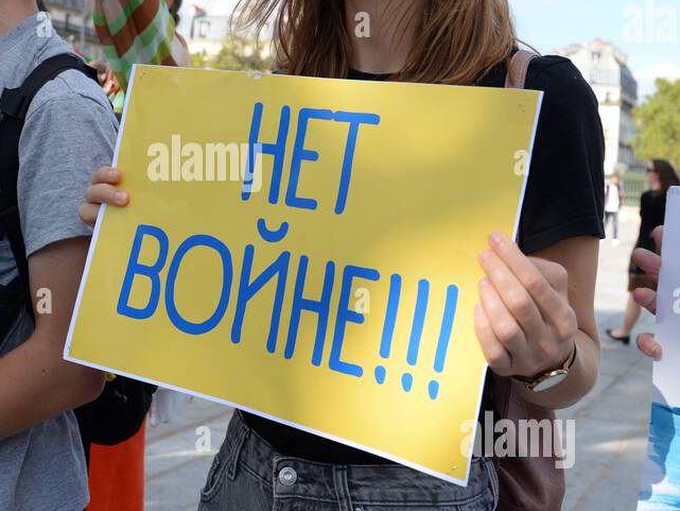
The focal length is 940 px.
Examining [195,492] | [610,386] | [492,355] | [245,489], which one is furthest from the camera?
[610,386]

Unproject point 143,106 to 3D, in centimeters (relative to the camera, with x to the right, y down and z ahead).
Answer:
(-29, -22, 138)

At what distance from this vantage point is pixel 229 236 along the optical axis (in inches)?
52.8

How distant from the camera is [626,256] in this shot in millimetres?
19364

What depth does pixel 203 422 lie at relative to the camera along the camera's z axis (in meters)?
5.95

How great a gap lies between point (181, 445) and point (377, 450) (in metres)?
4.28

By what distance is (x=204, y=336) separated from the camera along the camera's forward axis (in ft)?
4.34

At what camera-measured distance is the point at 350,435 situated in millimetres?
1238

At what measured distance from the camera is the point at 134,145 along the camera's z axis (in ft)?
4.48

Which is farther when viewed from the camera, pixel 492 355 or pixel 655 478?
pixel 655 478

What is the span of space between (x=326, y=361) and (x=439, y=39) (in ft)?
1.64

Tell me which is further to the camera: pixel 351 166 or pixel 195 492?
pixel 195 492

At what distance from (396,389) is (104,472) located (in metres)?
1.70

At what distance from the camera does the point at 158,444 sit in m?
5.27

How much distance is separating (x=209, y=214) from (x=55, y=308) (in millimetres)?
290

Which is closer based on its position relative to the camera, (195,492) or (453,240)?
(453,240)

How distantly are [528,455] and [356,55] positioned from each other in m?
0.66

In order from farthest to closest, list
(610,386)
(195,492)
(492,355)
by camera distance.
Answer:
(610,386)
(195,492)
(492,355)

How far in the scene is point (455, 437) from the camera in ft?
3.92

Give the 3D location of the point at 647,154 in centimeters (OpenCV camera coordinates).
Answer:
(2239, -752, 7326)

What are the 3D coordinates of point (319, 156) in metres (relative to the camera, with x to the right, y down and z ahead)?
(-0.03, -0.14, 1.32)

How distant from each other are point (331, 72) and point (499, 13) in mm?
279

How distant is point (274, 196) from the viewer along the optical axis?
1.33 m
